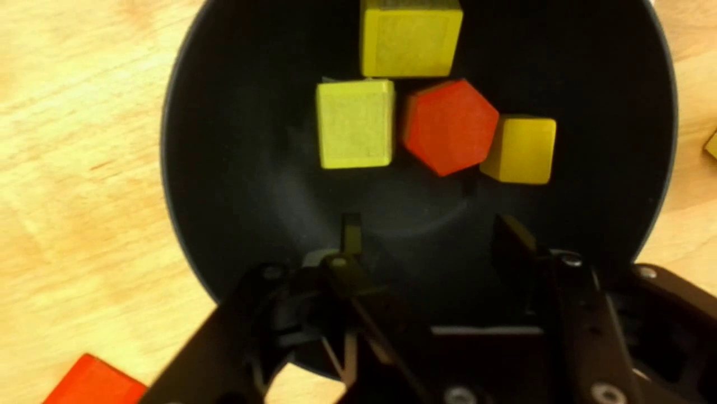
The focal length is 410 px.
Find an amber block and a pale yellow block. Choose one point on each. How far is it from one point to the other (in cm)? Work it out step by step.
Amber block: pixel (526, 151), depth ≈ 17.2 cm
Pale yellow block: pixel (355, 126), depth ≈ 16.7 cm
Gap across the image ≈ 7.2 cm
Depth gap = 17.2 − 16.7 = 0.5 cm
Straight-line distance = √(gap across the image² + depth gap²) = √(7.2² + 0.5²) = 7.2 cm
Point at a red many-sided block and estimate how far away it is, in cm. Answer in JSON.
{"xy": [451, 129], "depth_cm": 16.9}
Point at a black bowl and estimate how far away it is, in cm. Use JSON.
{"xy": [224, 141], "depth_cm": 16.5}
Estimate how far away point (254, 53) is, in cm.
15.9
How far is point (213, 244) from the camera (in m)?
0.162
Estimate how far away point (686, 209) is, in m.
0.218
